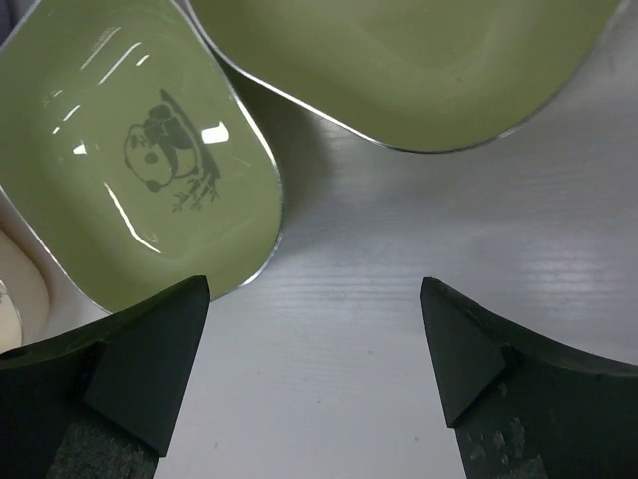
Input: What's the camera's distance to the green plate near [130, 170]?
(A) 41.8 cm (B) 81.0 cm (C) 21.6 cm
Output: C
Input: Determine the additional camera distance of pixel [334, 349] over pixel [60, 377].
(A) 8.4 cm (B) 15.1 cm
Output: B
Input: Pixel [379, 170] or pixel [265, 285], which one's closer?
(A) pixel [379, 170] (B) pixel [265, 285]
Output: A
